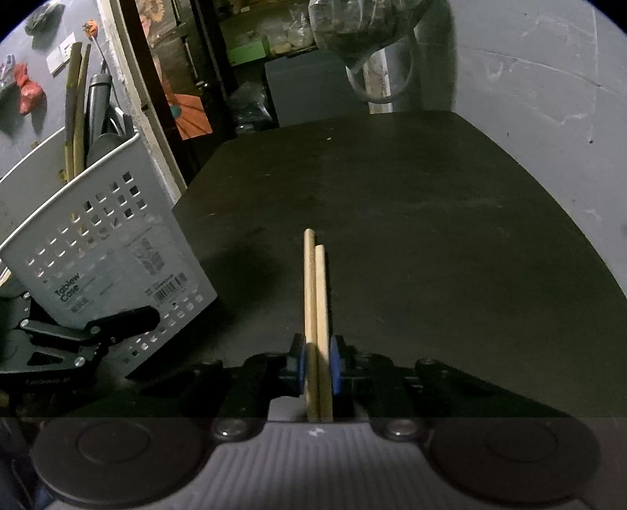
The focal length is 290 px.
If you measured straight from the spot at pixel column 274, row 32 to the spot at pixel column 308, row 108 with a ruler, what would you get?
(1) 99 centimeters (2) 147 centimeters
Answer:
1
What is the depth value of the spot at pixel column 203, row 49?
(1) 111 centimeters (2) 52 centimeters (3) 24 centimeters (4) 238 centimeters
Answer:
1
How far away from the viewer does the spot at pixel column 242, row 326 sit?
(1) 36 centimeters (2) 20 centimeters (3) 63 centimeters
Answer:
2
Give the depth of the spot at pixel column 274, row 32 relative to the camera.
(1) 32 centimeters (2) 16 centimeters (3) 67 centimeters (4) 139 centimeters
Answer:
4
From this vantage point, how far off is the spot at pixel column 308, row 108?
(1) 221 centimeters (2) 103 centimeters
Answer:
2
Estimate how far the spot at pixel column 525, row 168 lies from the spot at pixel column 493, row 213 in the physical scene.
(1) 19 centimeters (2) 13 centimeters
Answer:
2
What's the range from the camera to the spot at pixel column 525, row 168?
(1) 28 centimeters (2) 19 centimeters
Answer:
1
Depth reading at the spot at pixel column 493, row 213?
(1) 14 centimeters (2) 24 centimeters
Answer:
2
